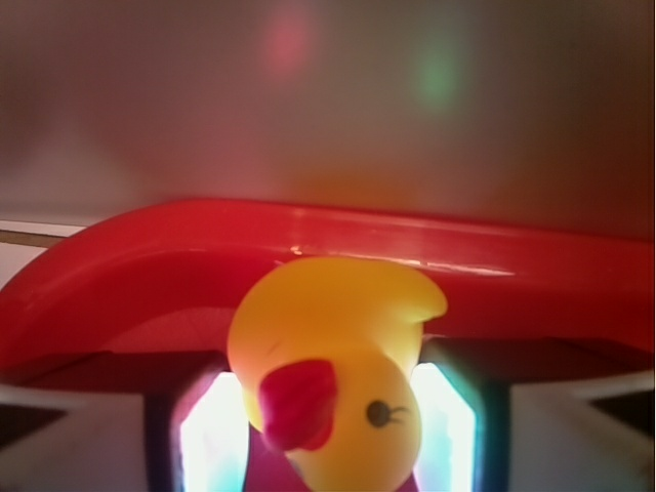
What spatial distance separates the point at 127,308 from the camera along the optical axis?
0.075 meters

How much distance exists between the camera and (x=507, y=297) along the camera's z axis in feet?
0.205

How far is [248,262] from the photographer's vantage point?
0.220 ft

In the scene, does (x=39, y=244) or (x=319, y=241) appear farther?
(x=39, y=244)

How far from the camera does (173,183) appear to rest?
7.2 centimetres

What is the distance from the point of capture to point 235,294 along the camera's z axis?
0.074 m

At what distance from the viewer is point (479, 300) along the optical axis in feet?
0.210

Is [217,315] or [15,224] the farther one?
[15,224]

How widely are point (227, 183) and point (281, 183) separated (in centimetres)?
1.2

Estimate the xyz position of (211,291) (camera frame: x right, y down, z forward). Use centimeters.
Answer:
(-2.2, 0.9, 7.4)

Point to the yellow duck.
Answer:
[328, 370]

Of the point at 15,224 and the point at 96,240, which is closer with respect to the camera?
the point at 96,240

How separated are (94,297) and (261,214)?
0.040 metres

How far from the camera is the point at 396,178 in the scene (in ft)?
0.198

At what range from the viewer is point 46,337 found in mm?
69

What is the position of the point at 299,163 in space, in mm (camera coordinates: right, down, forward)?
(-2, -16, 61)

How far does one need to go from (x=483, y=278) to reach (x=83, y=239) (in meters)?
0.080
